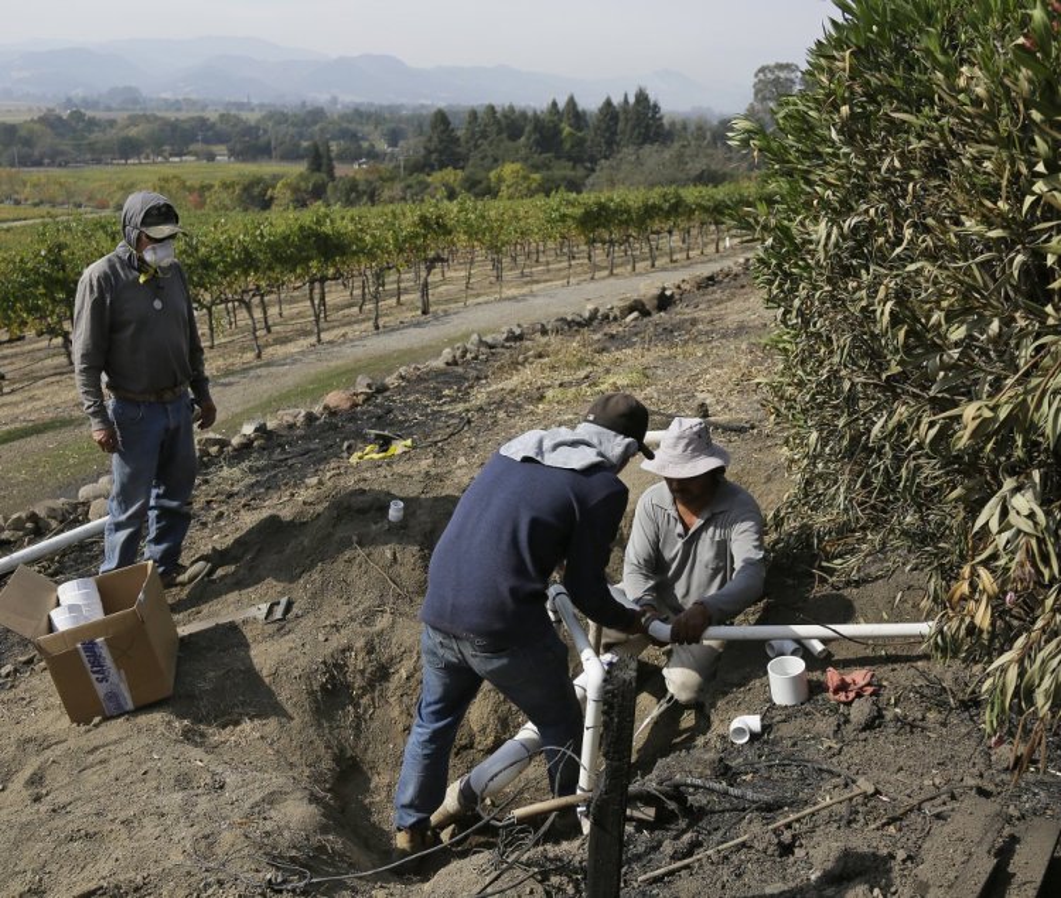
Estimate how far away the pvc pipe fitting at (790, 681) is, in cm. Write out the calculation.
Edges: (788, 655), (788, 706)
True span: about 22.5 cm
Span in the image = 706 - 655 = 51 px
Focal length: about 1020 px
Distance from the camera = focal length * true span / span in the image = 1020 * 22.5 / 51 = 450.0 cm
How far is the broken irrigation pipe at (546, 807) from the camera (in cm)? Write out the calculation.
Edges: (504, 820), (590, 795)
True span: about 30.7 cm
Span in the image = sqrt((590 - 504)^2 + (820 - 795)^2) = 90 px
Distance from the camera = focal length * true span / span in the image = 1020 * 30.7 / 90 = 347.9 cm
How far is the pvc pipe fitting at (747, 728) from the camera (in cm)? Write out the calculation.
Edges: (728, 729), (762, 729)
True span: about 14.0 cm
Span in the image = 762 - 728 = 34 px
Distance from the camera = focal length * true span / span in the image = 1020 * 14.0 / 34 = 420.0 cm
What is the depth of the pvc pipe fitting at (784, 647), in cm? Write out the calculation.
Edges: (765, 649), (802, 648)
True span: about 17.4 cm
Span in the image = sqrt((802 - 765)^2 + (649 - 648)^2) = 37 px
Distance from the camera = focal length * true span / span in the image = 1020 * 17.4 / 37 = 479.7 cm
